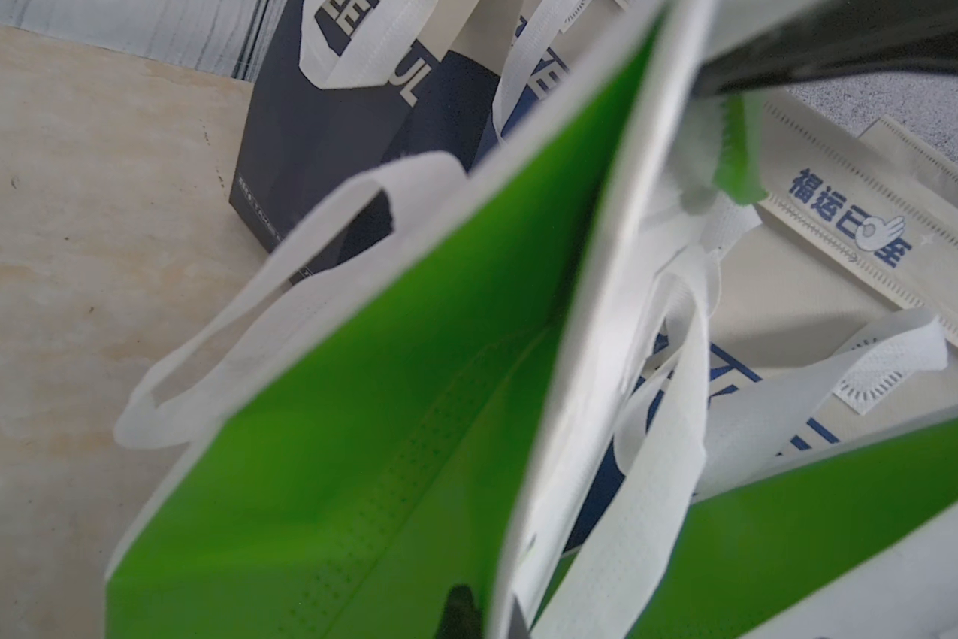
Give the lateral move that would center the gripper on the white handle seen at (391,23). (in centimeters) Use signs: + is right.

-3.6

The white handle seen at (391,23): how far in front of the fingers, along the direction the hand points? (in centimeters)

21.3

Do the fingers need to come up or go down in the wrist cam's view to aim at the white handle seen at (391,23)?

up

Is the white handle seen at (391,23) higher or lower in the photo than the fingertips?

higher

